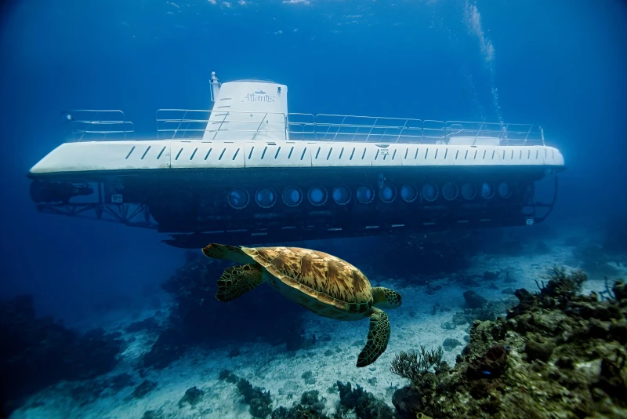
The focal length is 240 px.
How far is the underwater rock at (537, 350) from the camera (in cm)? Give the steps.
Edges: (524, 347), (554, 347)
Physical size: about 26.6 cm
Size in pixels = 554 - 524 = 30 px
Depth = focal length * physical size / size in pixels = 240 * 26.6 / 30 = 212.8 cm
